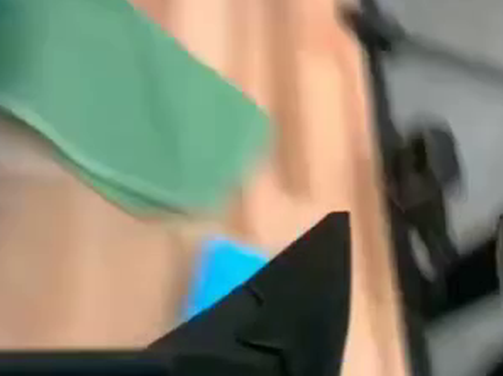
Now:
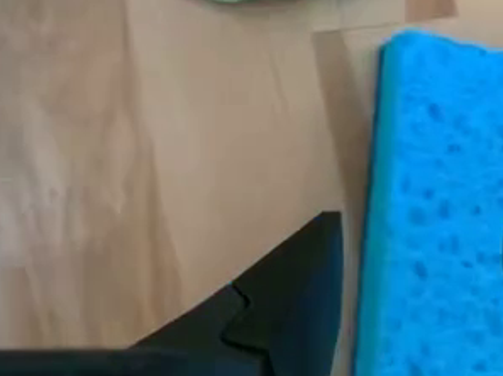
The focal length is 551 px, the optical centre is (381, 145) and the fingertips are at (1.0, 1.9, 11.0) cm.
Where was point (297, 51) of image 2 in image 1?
[162, 246]
